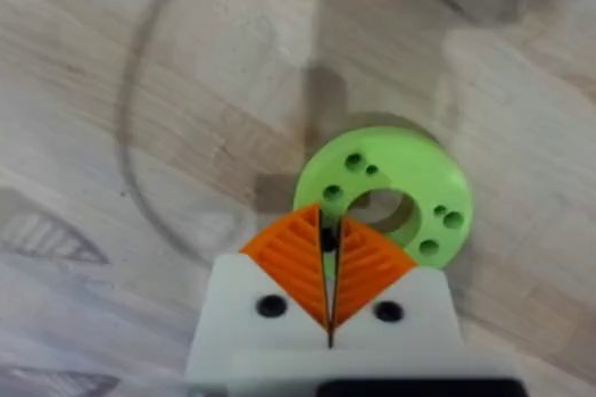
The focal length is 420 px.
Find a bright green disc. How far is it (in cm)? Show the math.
Pixel: (381, 157)
Endpoints: (317, 153), (470, 221)
Size in pixels = sqrt((470 - 317)^2 + (221 - 153)^2) = 167 px
Actual size ≈ 8.2 cm
Depth = focal length * actual size / size in pixels = 420 * 8.2 / 167 = 20.6 cm
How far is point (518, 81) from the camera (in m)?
0.195
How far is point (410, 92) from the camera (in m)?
0.198
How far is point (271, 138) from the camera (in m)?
0.208
